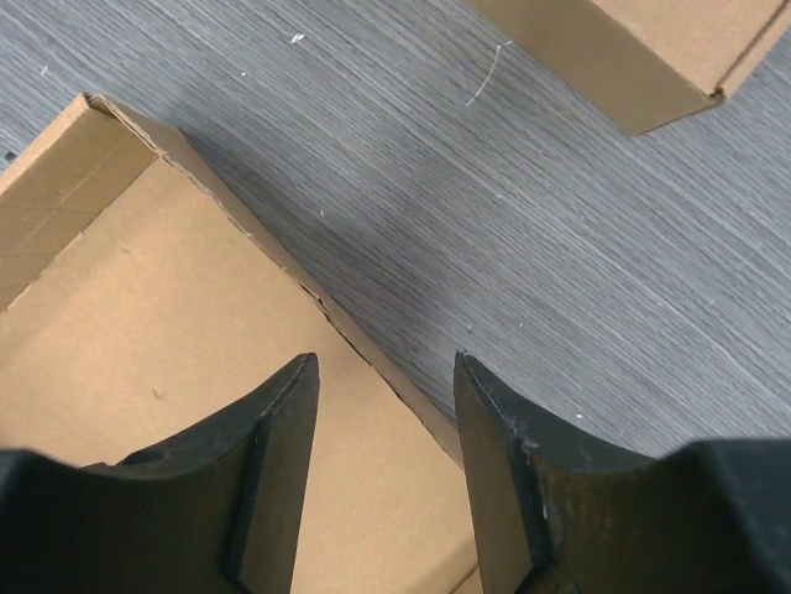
From where the picture was taken, the box near (152,303) is about 0.225m away.
The off-center distance of the box near (152,303) from the gripper centerline is 0.108m to the left.
